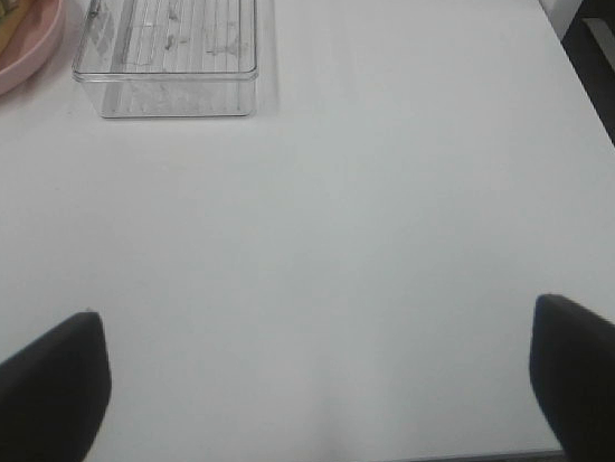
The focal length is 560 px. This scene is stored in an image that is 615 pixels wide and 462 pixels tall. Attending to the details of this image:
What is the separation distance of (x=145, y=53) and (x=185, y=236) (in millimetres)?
190

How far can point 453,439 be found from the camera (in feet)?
1.048

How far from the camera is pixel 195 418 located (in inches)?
12.58

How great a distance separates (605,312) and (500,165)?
12.7cm

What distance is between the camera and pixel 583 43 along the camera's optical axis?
161.0 cm

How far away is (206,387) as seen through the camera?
32.9cm

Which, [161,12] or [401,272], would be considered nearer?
[401,272]

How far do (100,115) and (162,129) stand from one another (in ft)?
0.164

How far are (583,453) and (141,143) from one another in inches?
14.85

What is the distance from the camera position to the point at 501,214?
1.314 feet

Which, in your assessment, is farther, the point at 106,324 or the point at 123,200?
the point at 123,200

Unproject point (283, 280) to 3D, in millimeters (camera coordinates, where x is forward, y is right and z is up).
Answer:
(366, -16, -32)

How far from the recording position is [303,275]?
0.368m

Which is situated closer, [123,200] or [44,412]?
[44,412]

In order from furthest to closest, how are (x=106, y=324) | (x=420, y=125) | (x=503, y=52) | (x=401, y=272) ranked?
(x=503, y=52) > (x=420, y=125) > (x=401, y=272) > (x=106, y=324)

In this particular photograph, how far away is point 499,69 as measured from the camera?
0.482 meters

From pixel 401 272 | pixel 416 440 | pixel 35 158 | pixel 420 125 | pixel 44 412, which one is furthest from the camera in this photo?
pixel 420 125

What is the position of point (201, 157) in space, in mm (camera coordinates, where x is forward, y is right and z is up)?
(418, -79, 55)

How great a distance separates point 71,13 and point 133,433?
0.374m

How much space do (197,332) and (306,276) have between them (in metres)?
0.077

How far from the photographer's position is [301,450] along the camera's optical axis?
0.314 metres

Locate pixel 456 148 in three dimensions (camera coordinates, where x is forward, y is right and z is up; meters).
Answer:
(0.433, 0.116, 0.065)

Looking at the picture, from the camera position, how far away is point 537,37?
20.00 inches
